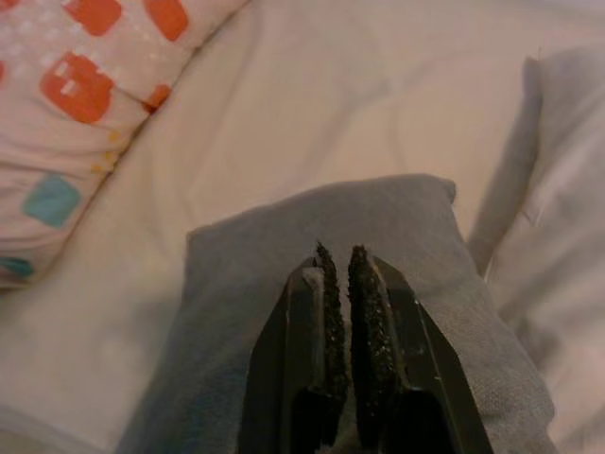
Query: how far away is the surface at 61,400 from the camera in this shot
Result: About 13.4 inches.
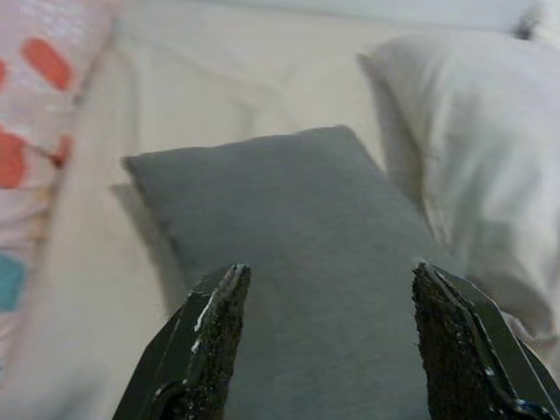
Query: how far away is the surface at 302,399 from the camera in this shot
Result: About 9.8 inches.
